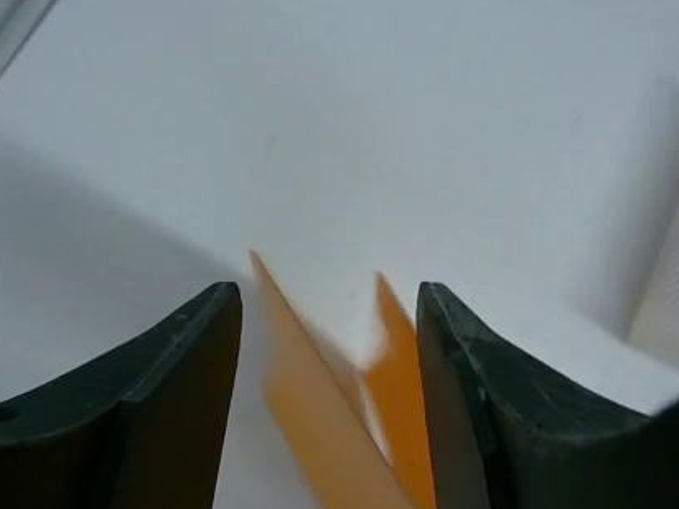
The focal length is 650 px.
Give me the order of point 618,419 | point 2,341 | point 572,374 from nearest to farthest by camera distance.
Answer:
point 618,419
point 2,341
point 572,374

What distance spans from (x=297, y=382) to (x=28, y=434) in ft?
1.240

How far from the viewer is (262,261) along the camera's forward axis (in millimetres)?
451

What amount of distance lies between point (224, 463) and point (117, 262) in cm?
15.3

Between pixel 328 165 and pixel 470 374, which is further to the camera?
pixel 328 165

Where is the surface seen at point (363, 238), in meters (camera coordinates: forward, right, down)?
(0.462, 0.017, -0.012)

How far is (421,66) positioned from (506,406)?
0.433 m

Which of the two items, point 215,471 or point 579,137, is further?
point 579,137

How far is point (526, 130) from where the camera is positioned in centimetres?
48.4

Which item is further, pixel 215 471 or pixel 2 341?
pixel 2 341

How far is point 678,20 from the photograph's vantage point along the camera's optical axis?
1.671ft

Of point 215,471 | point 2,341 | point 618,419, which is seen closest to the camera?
point 618,419

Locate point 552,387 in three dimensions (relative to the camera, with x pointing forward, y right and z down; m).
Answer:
(0.085, 0.028, 0.018)

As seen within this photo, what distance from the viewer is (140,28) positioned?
452mm

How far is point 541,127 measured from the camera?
48.6 cm

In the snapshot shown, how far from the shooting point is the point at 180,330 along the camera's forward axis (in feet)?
0.363

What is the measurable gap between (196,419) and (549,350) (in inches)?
16.00

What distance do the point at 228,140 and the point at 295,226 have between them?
0.077 metres

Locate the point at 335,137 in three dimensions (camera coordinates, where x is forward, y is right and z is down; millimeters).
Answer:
(464, -3, -85)

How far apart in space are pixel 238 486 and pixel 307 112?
10.34 inches

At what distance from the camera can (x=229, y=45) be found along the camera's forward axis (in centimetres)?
45.9

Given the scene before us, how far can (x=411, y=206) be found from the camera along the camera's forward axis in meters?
0.468

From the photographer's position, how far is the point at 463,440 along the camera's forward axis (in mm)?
87
